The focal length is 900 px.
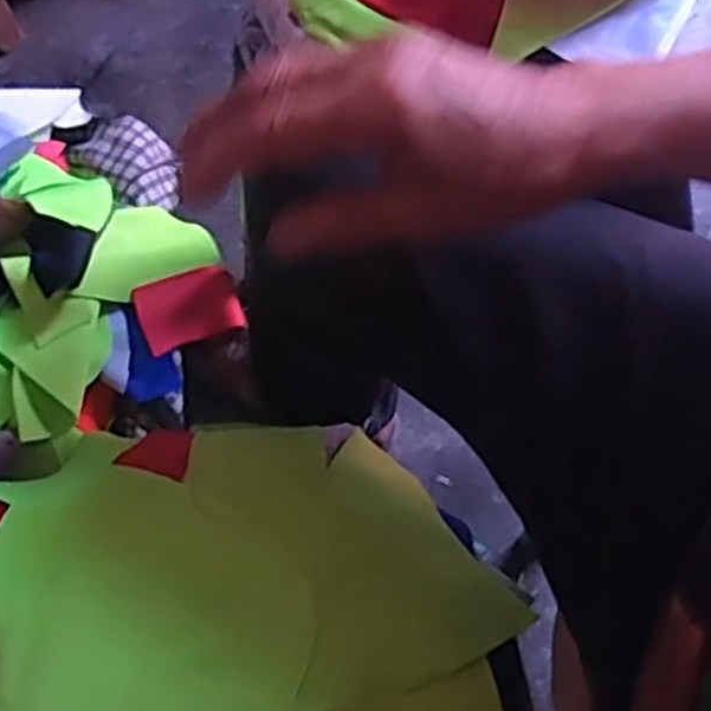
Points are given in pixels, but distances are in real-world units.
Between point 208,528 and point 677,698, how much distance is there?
0.879 ft

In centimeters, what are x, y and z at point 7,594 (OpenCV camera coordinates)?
(-19.1, 13.1, 50.5)

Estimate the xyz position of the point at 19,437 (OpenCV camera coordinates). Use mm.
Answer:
(-271, 66, 738)

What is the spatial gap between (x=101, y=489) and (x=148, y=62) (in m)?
0.652

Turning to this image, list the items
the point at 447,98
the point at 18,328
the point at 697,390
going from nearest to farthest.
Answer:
the point at 447,98
the point at 697,390
the point at 18,328

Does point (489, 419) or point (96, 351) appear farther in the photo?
point (96, 351)

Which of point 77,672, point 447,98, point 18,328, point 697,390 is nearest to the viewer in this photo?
point 447,98

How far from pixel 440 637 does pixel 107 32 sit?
2.680 feet

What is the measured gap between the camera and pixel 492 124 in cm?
29.7

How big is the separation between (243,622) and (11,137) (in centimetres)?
55.3

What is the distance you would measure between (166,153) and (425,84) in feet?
2.221

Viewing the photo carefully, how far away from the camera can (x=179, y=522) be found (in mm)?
513

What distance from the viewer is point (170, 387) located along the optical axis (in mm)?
822

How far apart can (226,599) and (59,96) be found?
1.981 ft

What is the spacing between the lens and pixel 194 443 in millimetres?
576

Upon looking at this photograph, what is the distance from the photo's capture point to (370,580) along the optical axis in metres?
0.519

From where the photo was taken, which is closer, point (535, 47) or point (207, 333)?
point (535, 47)

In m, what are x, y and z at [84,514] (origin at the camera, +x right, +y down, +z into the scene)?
(-0.151, 0.089, 0.510)

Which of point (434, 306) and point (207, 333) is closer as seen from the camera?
point (434, 306)

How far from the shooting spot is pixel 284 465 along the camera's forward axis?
552mm

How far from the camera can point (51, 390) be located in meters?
0.747

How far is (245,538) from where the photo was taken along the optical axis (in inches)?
20.31

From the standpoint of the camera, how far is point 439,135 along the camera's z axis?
0.291 metres
